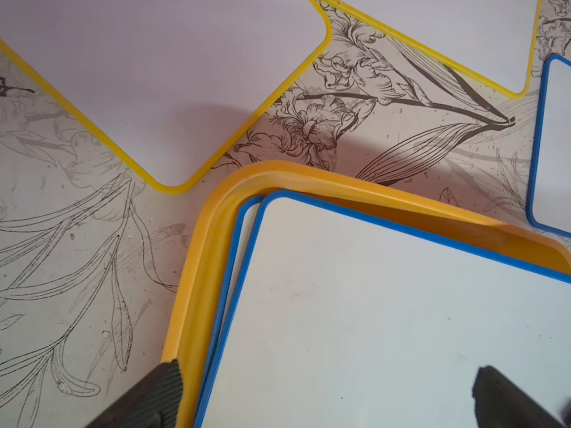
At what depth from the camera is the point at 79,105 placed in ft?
0.790

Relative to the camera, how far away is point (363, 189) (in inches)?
8.32

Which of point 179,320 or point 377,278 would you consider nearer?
point 179,320

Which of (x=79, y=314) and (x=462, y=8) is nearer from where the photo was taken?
(x=79, y=314)

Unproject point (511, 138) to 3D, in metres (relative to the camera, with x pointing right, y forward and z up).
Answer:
(0.270, 0.325, 0.085)

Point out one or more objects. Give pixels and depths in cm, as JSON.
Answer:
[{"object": "blue-framed whiteboard", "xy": [378, 320], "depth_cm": 20.8}]

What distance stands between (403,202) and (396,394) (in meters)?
0.133

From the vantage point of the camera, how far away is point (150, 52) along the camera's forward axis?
9.86 inches

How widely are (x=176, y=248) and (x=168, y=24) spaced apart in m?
0.167

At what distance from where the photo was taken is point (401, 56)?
0.298 metres

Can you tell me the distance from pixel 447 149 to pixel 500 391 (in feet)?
0.930

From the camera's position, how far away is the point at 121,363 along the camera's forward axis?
245 millimetres

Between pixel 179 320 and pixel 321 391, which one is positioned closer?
pixel 179 320

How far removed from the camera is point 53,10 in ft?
0.785

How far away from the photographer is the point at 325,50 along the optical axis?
0.925 ft

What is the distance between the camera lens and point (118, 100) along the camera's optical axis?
245mm

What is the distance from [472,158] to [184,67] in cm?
30.0

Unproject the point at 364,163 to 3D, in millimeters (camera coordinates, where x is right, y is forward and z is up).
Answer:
(79, 287, 47)
